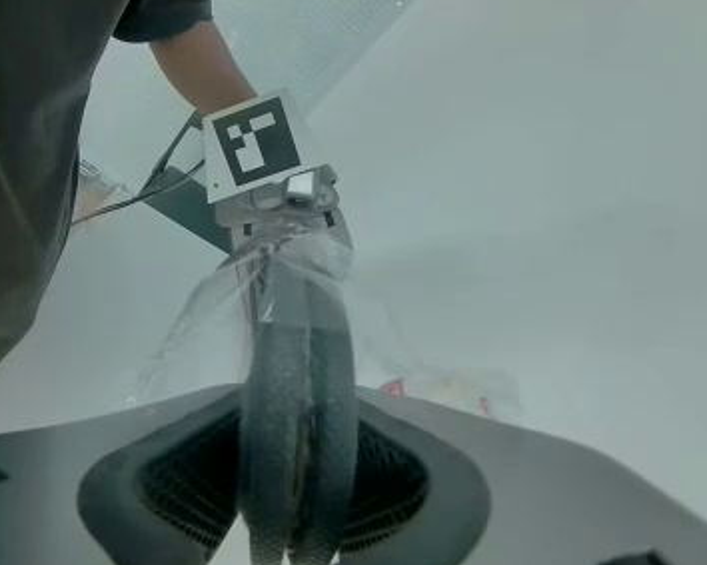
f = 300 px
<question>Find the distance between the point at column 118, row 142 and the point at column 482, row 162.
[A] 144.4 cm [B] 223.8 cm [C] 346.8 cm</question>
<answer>A</answer>
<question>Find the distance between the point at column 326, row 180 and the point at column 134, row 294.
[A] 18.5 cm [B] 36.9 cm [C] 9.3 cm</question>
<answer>B</answer>
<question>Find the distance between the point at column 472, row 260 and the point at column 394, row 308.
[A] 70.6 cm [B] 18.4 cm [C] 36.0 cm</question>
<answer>B</answer>
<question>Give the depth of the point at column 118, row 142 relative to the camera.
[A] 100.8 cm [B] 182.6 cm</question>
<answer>A</answer>
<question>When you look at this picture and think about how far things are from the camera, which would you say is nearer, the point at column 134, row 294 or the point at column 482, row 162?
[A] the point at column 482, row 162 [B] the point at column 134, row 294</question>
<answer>B</answer>
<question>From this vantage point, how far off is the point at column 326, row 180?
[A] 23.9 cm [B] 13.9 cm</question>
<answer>A</answer>
